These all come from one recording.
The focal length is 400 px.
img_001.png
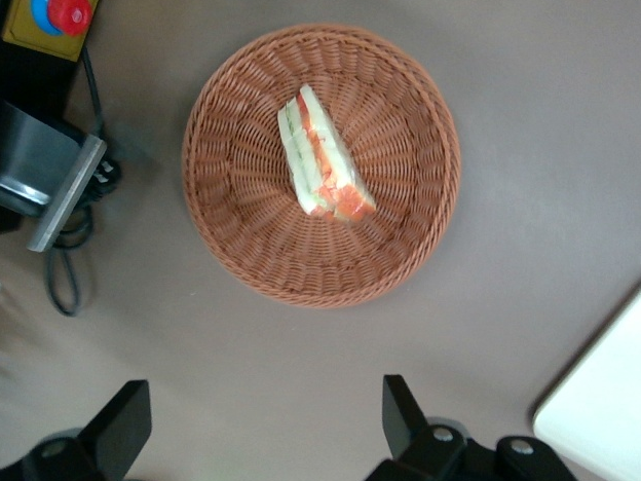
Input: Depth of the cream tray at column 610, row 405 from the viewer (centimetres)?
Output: Roughly 50.0 cm.
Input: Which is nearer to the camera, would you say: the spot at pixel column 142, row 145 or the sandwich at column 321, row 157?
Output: The sandwich at column 321, row 157.
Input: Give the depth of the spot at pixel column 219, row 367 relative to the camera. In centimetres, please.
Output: Roughly 54.9 cm.
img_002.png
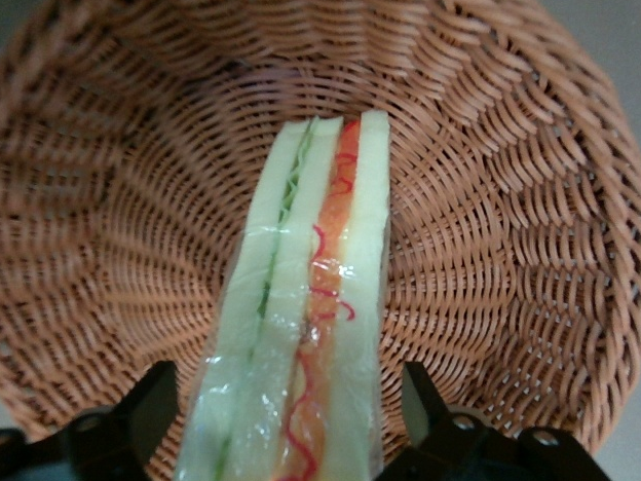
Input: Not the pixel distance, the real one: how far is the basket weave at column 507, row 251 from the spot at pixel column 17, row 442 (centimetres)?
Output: Roughly 19.8 cm.
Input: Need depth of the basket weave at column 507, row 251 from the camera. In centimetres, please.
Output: Roughly 19.6 cm.
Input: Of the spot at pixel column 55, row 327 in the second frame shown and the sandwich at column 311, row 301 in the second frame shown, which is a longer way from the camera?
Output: The spot at pixel column 55, row 327 in the second frame shown.
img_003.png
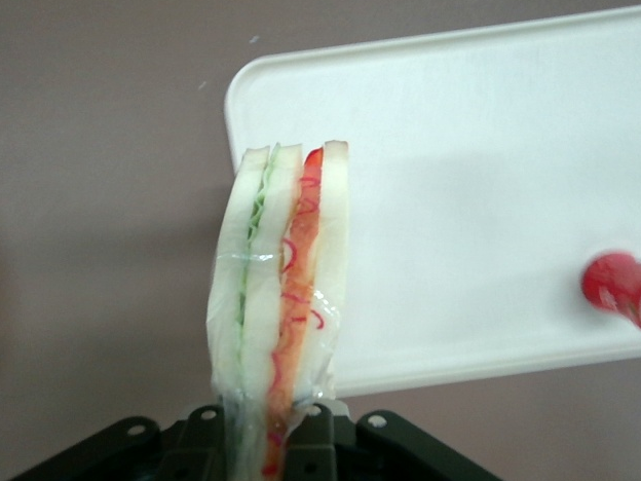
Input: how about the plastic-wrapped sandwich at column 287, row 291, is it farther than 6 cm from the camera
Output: Yes.
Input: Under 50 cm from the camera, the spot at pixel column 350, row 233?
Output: Yes.
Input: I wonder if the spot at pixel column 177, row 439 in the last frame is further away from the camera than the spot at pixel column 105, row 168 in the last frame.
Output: No.
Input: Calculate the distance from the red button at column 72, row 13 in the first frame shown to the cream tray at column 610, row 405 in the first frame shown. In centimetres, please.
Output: Roughly 75.8 cm.
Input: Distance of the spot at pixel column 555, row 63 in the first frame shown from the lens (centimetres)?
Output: Roughly 42.2 cm.
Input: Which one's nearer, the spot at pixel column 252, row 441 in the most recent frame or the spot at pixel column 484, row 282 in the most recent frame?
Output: The spot at pixel column 252, row 441 in the most recent frame.
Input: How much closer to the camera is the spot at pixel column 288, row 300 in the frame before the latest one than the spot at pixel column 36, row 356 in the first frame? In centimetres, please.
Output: 44.6 cm.
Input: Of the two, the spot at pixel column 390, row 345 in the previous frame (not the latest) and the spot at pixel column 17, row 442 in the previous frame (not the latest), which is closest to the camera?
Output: The spot at pixel column 17, row 442 in the previous frame (not the latest).
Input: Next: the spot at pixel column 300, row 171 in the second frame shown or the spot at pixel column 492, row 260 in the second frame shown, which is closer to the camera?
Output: The spot at pixel column 300, row 171 in the second frame shown.
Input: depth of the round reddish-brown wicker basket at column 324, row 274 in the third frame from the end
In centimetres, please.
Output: Roughly 47.2 cm.
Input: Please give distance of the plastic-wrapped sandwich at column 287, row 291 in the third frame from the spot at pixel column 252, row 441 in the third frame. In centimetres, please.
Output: Roughly 4.6 cm.
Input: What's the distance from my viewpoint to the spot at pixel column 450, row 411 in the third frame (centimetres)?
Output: Roughly 34.6 cm.
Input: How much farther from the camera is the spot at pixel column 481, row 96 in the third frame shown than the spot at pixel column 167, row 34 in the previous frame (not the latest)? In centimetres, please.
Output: 14.1 cm.
